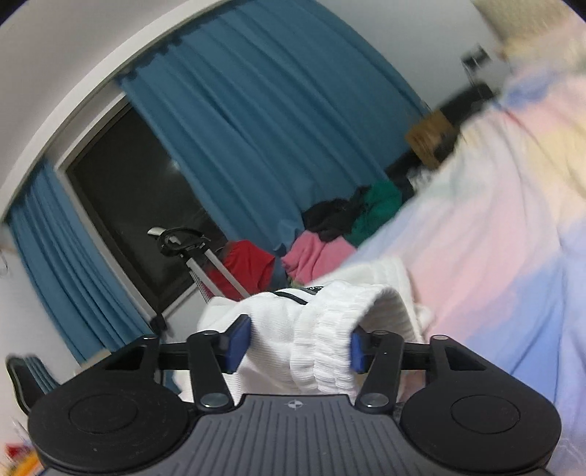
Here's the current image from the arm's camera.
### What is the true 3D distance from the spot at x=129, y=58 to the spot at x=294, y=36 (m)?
1.22

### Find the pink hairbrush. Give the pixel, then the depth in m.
not in this picture

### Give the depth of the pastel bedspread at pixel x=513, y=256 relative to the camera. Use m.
0.19

